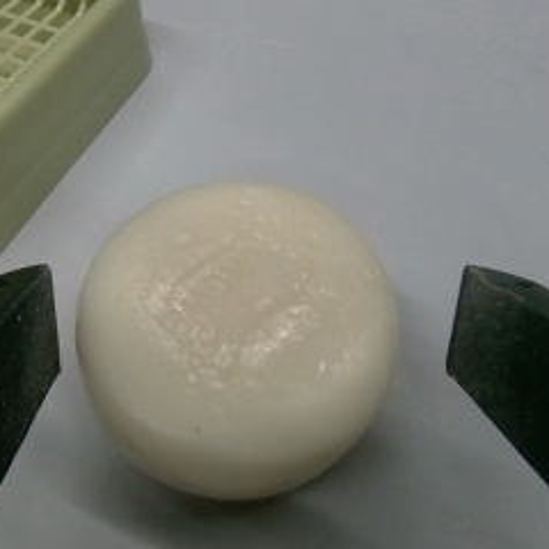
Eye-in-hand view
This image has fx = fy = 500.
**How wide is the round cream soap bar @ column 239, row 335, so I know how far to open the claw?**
I'd say 0.063 m.

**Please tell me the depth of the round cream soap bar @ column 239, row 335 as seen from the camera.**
0.092 m from the camera.

